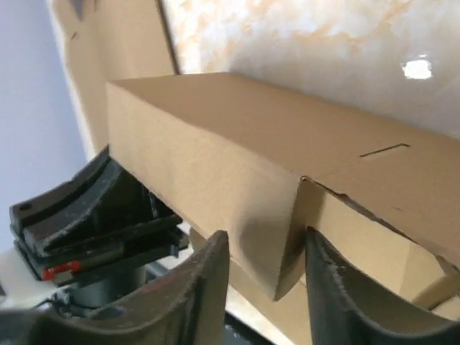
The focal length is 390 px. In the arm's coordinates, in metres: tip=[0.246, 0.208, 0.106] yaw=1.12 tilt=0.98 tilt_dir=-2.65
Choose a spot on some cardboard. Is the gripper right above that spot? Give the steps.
Cardboard: pixel (248, 156)
Spot straight below the gripper: (267, 237)
Error right in the picture ≈ -0.008 m
Error up in the picture ≈ 0.031 m
Picture right, in the arm's axes = (cos(yaw), sin(yaw)) = (cos(1.12), sin(1.12)) = (0.436, 0.900)
Picture up, in the arm's axes = (-sin(yaw), cos(yaw)) = (-0.900, 0.436)
Move = error right × picture right + error up × picture up = -0.008 × (0.436, 0.900) + 0.031 × (-0.900, 0.436) = (-0.031, 0.006) m
New position = tip + move = (0.246, 0.208) + (-0.031, 0.006) = (0.215, 0.214) m
Distance to move = √((-0.031)² + 0.006²) = 0.032 m
Lined up (within 0.02 m)? 0.032 ≥ 0.02, so no
